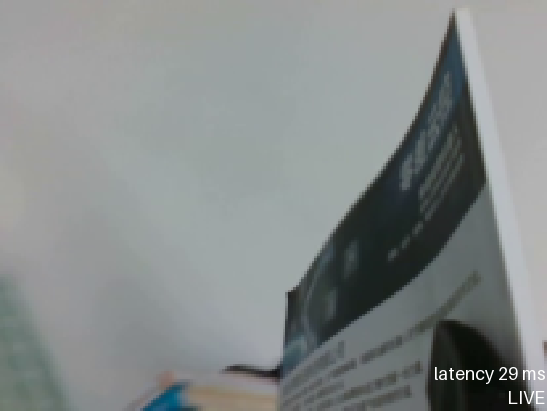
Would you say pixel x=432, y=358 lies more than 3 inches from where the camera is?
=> yep
